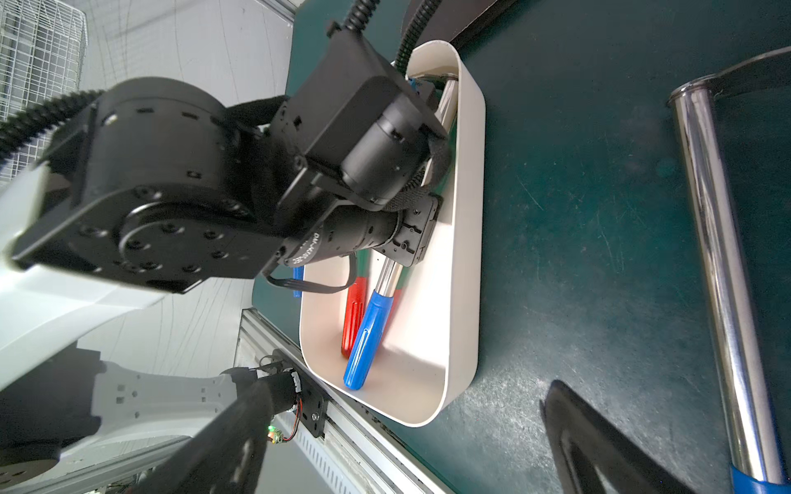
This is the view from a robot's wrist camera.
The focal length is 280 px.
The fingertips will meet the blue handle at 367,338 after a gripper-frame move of 0.045 meters to the left, 0.162 meters down and 0.191 meters forward.
